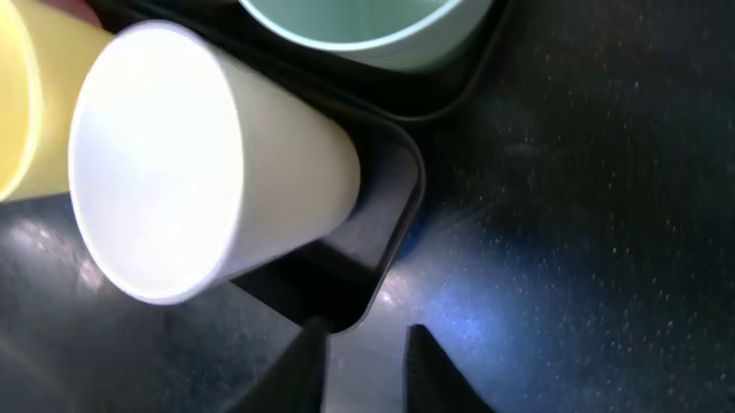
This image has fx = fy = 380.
The z-distance from the camera to the green cup seen at (357,23) is 17.1 centimeters.
Measured from the camera, the black tray seen at (385,230) is 18.5 centimeters away.
Looking through the camera, the point at (103,381) is about 26.1 centimeters away.
From the camera's viewpoint, the farther of the point at (361,71) and the point at (601,71) is the point at (361,71).
Looking at the point at (603,296) and the point at (130,53), the camera sits closer to the point at (130,53).
In the real scene, the point at (603,296) and the black tray seen at (385,230) are separated by 10.1 centimeters, point to point.
